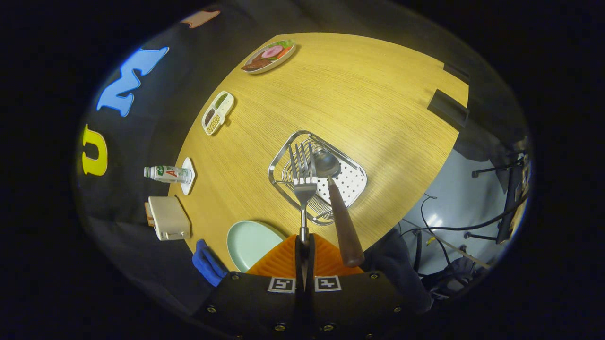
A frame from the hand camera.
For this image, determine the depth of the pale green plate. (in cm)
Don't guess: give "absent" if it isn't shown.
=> 29.8
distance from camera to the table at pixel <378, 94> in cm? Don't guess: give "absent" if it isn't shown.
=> 23.2
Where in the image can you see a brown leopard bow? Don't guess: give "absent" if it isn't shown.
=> absent
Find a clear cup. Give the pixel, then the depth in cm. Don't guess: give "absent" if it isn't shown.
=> absent
